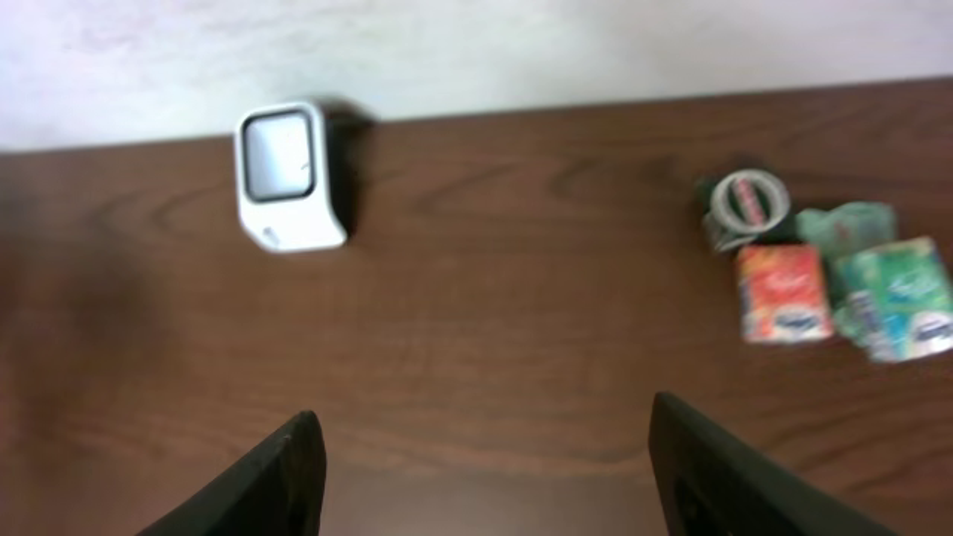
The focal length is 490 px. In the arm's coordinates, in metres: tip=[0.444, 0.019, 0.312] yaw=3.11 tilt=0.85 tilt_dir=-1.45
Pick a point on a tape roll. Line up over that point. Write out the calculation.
Tape roll: pixel (751, 201)
Going straight down, the gripper lands at: (542, 466)
Gap right in the image ≈ 0.186 m
Gap up in the image ≈ 0.203 m
Image right, in the arm's axes = (cos(yaw), sin(yaw)) = (cos(3.11), sin(3.11)) = (-1.000, 0.032)
Image up, in the arm's axes = (-sin(yaw), cos(yaw)) = (-0.032, -1.000)
Move = gap right × image right + gap up × image up = 0.186 × (-1.000, 0.032) + 0.203 × (-0.032, -1.000) = (-0.192, -0.197) m
Goal = tip + move = (0.444, 0.019) + (-0.192, -0.197) = (0.252, -0.178) m
Length of the move = √((-0.192)² + (-0.197)²) = 0.275 m
Lined up before the move (within 0.02 m)? 0.275 ≥ 0.02, so no
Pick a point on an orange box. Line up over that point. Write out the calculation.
Orange box: pixel (782, 291)
Going straight down, the gripper lands at: (542, 466)
Gap right in the image ≈ 0.192 m
Gap up in the image ≈ 0.124 m
Image right, in the arm's axes = (cos(yaw), sin(yaw)) = (cos(3.11), sin(3.11)) = (-1.000, 0.032)
Image up, in the arm's axes = (-sin(yaw), cos(yaw)) = (-0.032, -1.000)
Move = gap right × image right + gap up × image up = 0.192 × (-1.000, 0.032) + 0.124 × (-0.032, -1.000) = (-0.196, -0.118) m
Goal = tip + move = (0.444, 0.019) + (-0.196, -0.118) = (0.248, -0.099) m
Length of the move = √((-0.196)² + (-0.118)²) = 0.229 m
Lined up before the move (within 0.02 m)? 0.229 ≥ 0.02, so no
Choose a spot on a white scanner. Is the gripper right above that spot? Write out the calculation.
White scanner: pixel (291, 177)
Going straight down, the gripper lands at: (542, 466)
Gap right in the image ≈ -0.210 m
Gap up in the image ≈ 0.240 m
Image right, in the arm's axes = (cos(yaw), sin(yaw)) = (cos(3.11), sin(3.11)) = (-1.000, 0.032)
Image up, in the arm's axes = (-sin(yaw), cos(yaw)) = (-0.032, -1.000)
Move = gap right × image right + gap up × image up = -0.210 × (-1.000, 0.032) + 0.240 × (-0.032, -1.000) = (0.202, -0.247) m
Goal = tip + move = (0.444, 0.019) + (0.202, -0.247) = (0.646, -0.228) m
Length of the move = √(0.202² + (-0.247)²) = 0.319 m
Lined up (within 0.02 m)? 0.319 ≥ 0.02, so no
